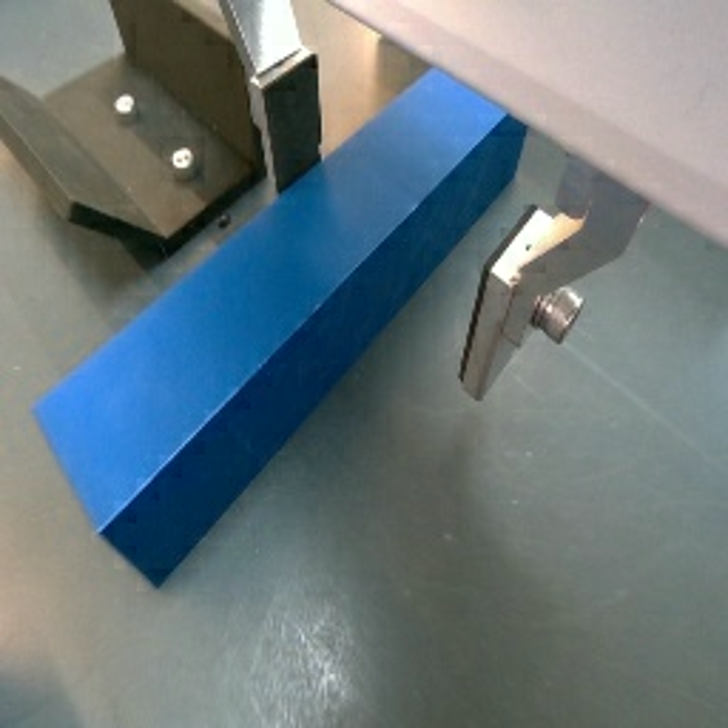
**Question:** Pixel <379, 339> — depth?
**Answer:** It's about 0.170 metres away.

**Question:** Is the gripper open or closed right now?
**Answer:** Open

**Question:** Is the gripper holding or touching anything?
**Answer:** It isn't gripping anything, though one finger is right beside the blue bar and may be touching it.

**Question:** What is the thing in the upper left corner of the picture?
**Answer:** A dark angled metal bracket

